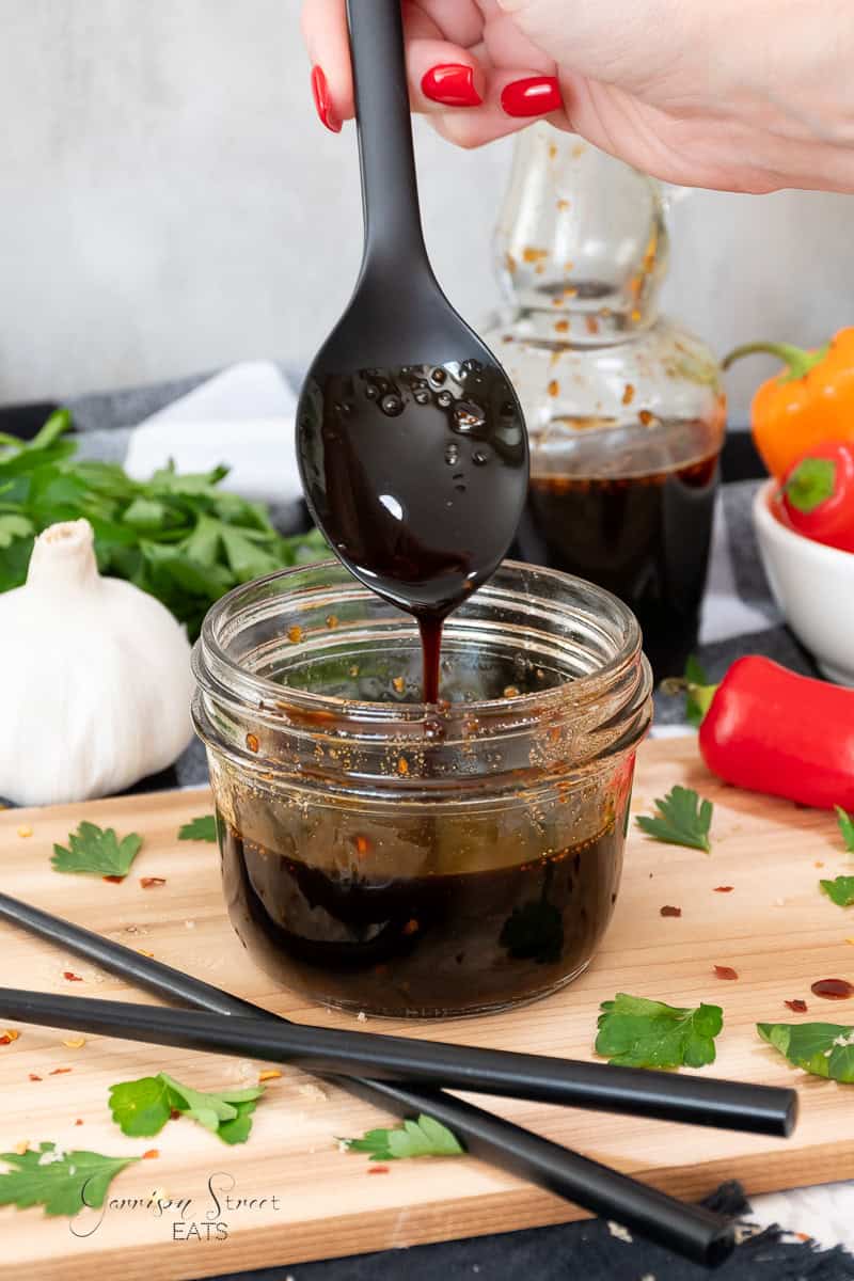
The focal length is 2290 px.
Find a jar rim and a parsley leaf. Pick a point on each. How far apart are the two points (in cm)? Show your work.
Jar rim: at (405, 712), depth ≈ 41.7 cm
Parsley leaf: at (186, 1101), depth ≈ 41.1 cm
Gap across the image ≈ 8.0 cm
Depth gap = 41.7 - 41.1 = 0.6 cm
Straight-line distance = √(gap across the image² + depth gap²) = √(8.0² + 0.6²) = 8.0 cm
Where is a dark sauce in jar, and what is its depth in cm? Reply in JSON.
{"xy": [421, 922], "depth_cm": 42.1}
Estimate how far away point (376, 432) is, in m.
0.439
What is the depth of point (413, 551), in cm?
43.6
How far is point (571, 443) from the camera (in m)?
0.591
